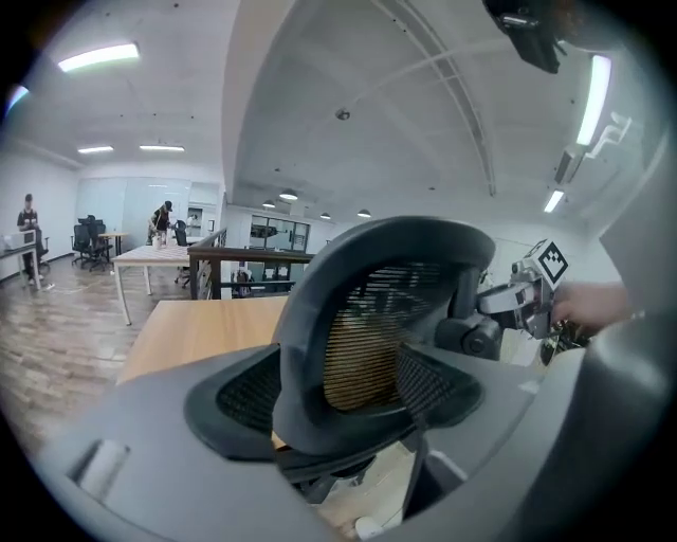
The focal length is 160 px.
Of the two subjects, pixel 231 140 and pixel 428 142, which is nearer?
pixel 231 140

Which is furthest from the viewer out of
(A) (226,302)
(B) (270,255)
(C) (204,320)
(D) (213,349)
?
(B) (270,255)

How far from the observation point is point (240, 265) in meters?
8.088

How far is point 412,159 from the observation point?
3.413 metres

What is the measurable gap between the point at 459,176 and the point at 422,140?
1.804 metres

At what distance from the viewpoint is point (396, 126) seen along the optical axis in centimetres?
243.1

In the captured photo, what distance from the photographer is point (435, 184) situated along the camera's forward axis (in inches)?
170.65

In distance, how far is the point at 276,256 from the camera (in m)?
1.216

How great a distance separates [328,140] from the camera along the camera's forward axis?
3.194 m

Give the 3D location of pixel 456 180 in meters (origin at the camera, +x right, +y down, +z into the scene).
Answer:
(3.450, -2.595, 3.712)

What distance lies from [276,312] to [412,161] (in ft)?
15.236

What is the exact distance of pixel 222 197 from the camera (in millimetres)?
4146

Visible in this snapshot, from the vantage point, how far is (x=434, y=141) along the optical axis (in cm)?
253.8

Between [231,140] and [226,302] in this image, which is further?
[231,140]

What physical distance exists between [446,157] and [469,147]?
2.116ft

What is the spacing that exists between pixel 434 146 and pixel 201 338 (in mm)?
4564

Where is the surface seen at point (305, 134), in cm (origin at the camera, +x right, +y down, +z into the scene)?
(-78.4, -311.6, 303.4)
